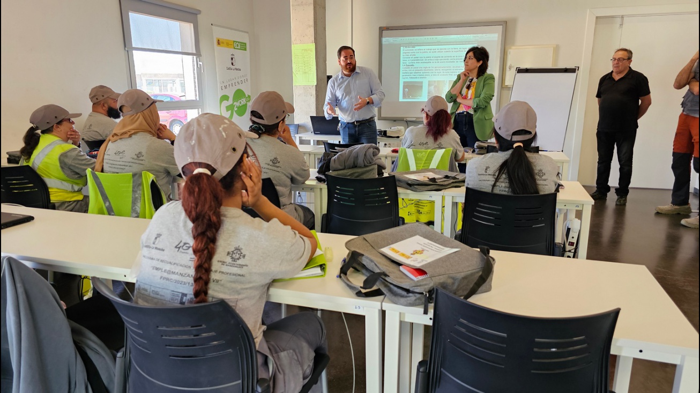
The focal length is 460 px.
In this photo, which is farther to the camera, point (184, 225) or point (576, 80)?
point (576, 80)

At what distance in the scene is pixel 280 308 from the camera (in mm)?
2613

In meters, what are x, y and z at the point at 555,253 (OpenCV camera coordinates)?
(1.00, 0.28, 2.26)

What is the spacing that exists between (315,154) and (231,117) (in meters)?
2.89

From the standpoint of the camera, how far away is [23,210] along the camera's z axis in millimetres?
2178

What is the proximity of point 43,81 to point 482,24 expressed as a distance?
499 centimetres

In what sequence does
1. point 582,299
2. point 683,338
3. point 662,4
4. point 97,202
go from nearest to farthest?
point 683,338, point 582,299, point 97,202, point 662,4

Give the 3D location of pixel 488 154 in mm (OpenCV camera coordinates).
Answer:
(706, -213, 2363)

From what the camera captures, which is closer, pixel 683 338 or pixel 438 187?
pixel 683 338

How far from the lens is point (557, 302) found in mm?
1276

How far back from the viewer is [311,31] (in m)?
5.98

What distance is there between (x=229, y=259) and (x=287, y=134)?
2.01 m

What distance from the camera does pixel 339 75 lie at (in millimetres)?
4887

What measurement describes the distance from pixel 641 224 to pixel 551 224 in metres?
2.90

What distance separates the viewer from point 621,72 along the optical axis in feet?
16.3

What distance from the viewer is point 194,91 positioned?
20.5ft

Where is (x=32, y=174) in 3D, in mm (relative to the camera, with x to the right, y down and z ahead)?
(-1936, -134, 2826)

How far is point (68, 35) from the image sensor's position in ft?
14.5

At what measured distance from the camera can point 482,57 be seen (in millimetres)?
4684

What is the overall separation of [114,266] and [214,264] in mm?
531

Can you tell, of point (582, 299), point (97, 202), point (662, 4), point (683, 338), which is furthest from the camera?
point (662, 4)

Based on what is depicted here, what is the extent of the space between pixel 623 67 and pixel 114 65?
539cm

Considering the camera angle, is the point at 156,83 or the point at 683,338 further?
the point at 156,83
